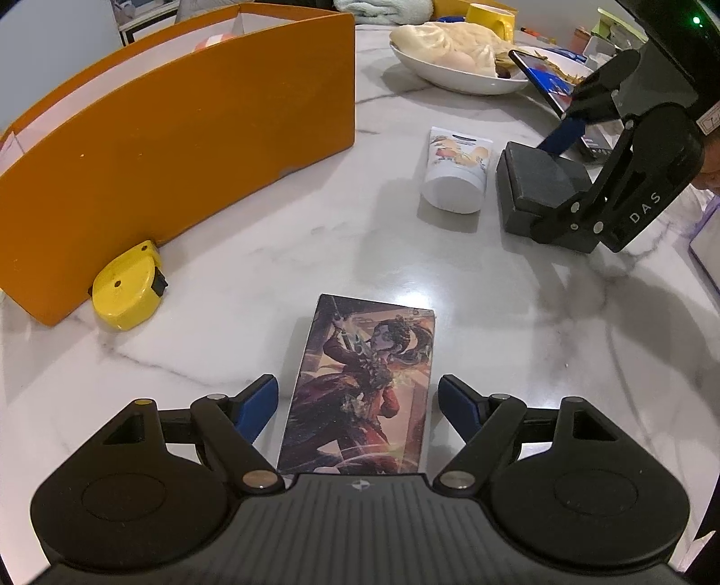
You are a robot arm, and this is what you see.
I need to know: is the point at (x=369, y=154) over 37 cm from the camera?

no

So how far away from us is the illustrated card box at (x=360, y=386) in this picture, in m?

Looks like 0.139 m.

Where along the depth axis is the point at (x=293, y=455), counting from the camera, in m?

Maybe 0.124 m.

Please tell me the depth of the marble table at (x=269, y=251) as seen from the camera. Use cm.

It's roughly 20.6 cm from the lens.

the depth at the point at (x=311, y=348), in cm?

Its depth is about 14.8 cm.

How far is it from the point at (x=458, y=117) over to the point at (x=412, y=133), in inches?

Close to 2.6 in.

